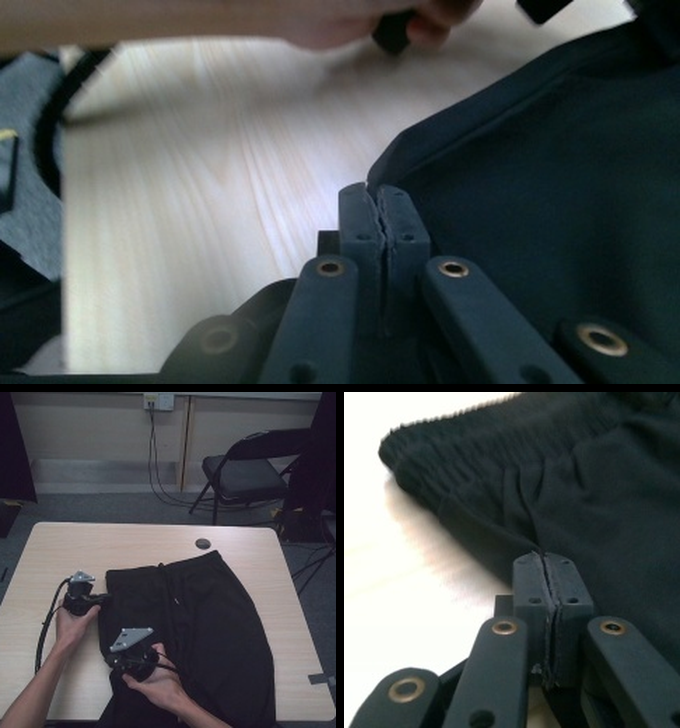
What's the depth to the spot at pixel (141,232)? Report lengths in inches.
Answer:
6.0 in.
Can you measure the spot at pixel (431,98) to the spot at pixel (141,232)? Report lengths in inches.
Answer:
6.0 in.
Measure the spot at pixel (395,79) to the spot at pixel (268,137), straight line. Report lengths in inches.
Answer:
3.0 in.
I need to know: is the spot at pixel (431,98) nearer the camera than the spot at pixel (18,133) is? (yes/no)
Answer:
Yes.
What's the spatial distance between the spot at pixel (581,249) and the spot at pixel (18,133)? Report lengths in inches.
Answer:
59.8 in.
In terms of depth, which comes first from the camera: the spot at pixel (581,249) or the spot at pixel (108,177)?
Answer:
The spot at pixel (581,249).
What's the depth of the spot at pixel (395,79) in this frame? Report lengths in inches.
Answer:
7.5 in.
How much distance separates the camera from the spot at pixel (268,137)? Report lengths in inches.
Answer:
6.9 in.
